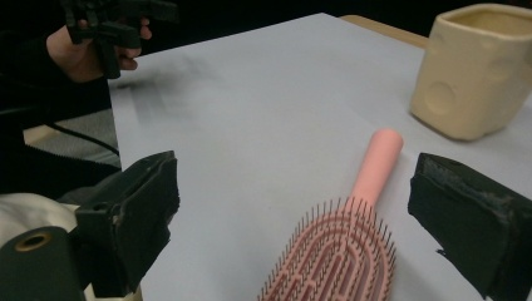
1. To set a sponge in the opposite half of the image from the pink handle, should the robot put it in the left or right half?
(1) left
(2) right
(1) left
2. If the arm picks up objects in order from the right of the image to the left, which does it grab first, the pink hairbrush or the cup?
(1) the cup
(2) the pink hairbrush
(1) the cup
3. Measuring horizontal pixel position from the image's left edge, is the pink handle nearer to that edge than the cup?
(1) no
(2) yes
(2) yes
